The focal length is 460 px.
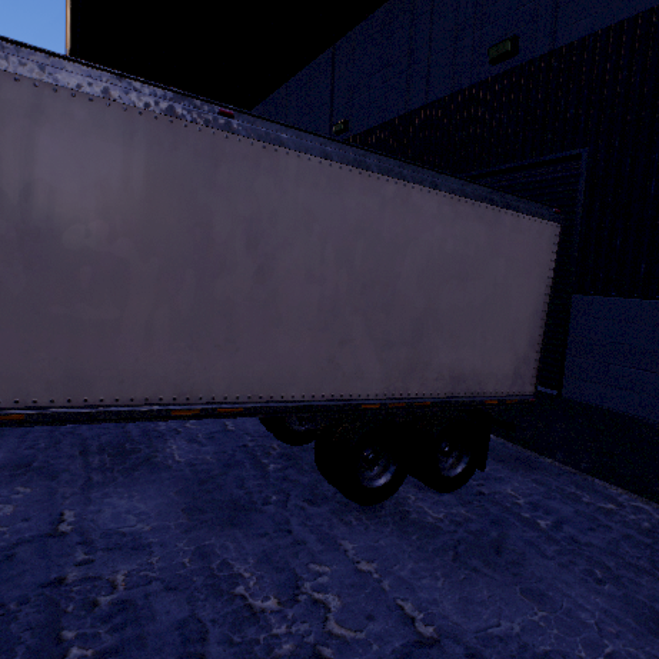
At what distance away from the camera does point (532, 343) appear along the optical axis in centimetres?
660

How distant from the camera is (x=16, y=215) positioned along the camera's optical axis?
3402mm

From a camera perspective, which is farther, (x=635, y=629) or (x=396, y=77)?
(x=396, y=77)

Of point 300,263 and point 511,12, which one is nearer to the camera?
point 300,263

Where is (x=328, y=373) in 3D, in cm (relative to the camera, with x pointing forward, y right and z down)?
(496, -2, 48)

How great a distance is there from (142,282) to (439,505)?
174 inches

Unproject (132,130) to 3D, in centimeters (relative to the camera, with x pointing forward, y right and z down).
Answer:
(371, -161, -162)

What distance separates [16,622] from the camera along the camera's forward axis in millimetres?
3300

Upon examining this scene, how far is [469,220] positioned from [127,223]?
3922 mm

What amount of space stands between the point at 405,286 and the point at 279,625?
11.6ft

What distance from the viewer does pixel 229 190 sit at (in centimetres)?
416

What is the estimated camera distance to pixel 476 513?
567 centimetres

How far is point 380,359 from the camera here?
17.3ft

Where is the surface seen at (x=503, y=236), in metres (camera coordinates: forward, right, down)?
(6.01, 2.28, -1.22)

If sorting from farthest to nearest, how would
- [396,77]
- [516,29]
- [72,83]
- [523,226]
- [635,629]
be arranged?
[396,77]
[516,29]
[523,226]
[635,629]
[72,83]

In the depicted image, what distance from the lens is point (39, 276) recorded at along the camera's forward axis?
3.53 meters

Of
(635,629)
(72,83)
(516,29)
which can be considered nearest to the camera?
(72,83)

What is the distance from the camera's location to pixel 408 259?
528cm

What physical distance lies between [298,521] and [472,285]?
3545mm

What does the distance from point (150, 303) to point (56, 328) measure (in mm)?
740

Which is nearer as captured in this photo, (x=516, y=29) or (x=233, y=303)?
(x=233, y=303)

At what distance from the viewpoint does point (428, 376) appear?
5.69 meters

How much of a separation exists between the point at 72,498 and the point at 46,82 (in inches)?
164
